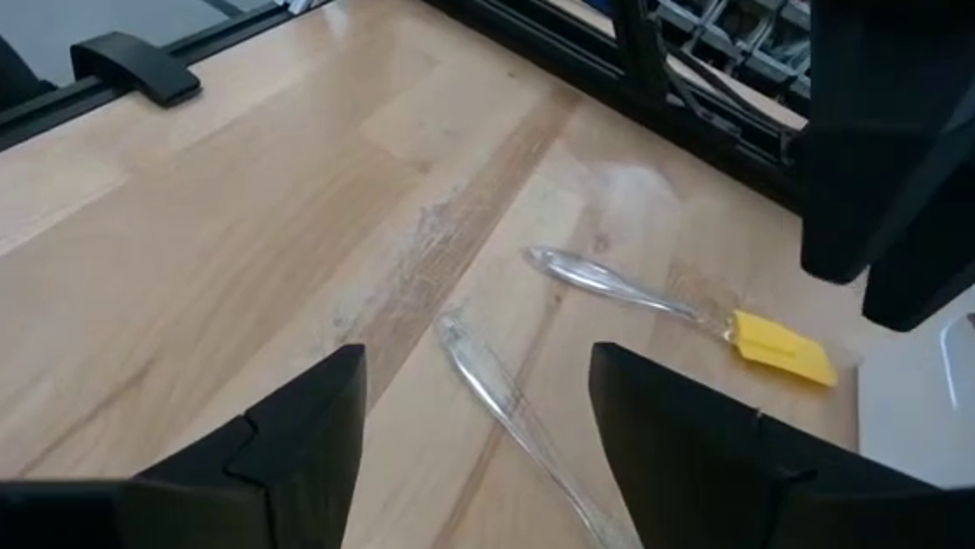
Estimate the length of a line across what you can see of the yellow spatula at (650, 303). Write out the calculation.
Physical span ≈ 17.1 cm
Endpoints: (531, 263), (831, 364)
Span in pixels = √((831 − 531)² + (364 − 263)²) = 317 px
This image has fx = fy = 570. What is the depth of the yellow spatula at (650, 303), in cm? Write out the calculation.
Distance = focal length × physical span ÷ span in pixels = 570 × 17.1 ÷ 317 = 30.7 cm
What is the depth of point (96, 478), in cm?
17.2
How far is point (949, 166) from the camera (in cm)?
12.6
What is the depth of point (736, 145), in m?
0.400
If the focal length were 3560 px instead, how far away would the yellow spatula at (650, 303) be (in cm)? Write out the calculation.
Distance = focal length × physical span ÷ span in pixels = 3560 × 17.1 ÷ 317 = 192.0 cm
